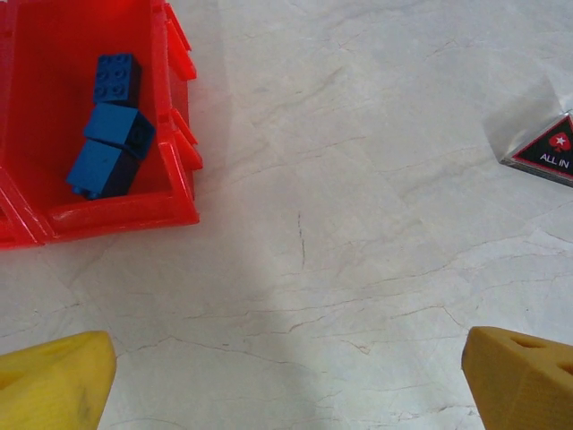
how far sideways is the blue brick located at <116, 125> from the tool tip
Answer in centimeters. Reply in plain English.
The lateral move that lines the hand up with the blue brick located at <116, 125> is 13.3 cm left.
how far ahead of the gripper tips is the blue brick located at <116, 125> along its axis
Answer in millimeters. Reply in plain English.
The forward offset of the blue brick located at <116, 125> from the gripper's fingertips along the gripper's axis is 210 mm.
